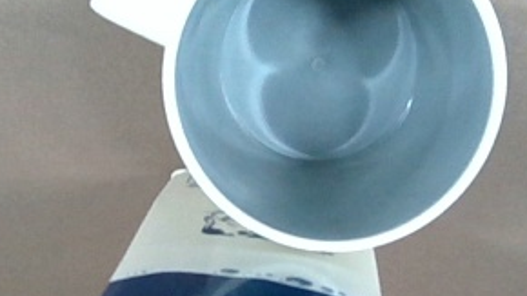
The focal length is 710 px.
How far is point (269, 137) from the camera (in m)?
0.257
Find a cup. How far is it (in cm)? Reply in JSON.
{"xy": [337, 73], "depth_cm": 25.1}
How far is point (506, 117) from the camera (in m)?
0.259
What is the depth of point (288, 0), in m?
0.243
